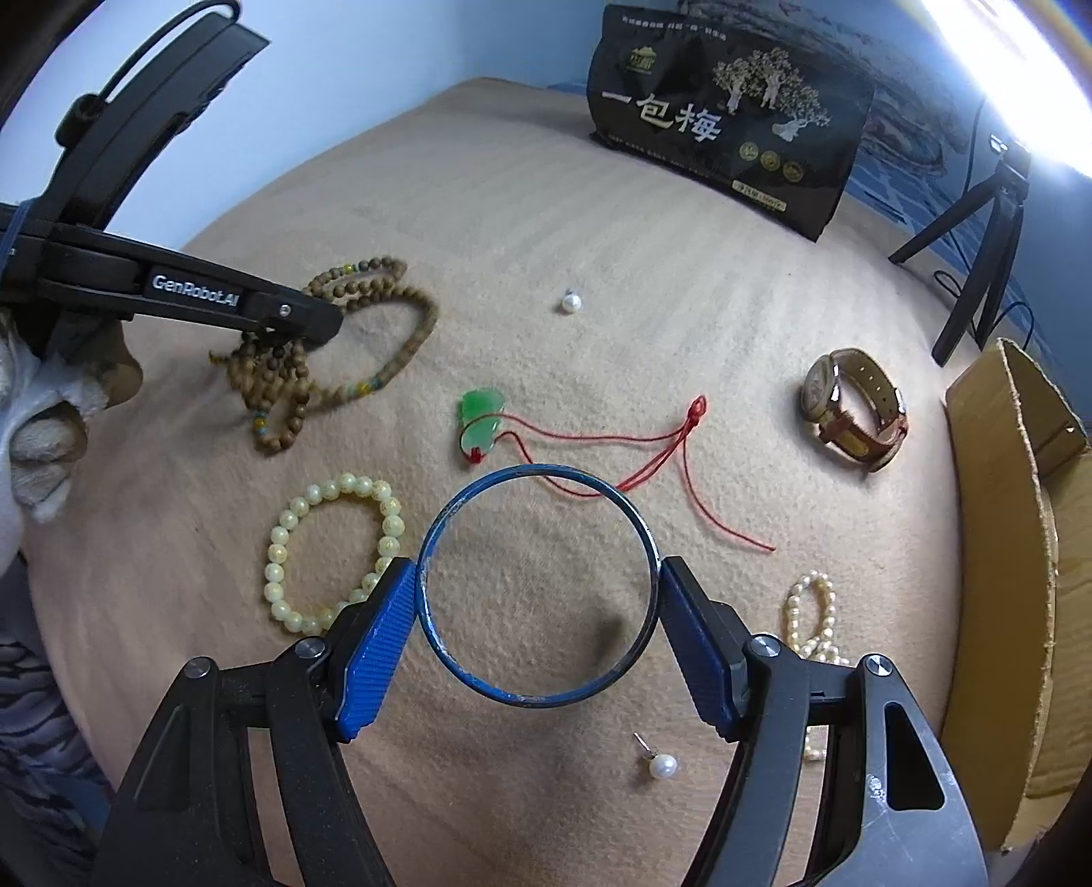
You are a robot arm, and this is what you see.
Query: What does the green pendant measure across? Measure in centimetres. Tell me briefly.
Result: The width of the green pendant is 1.6 centimetres.
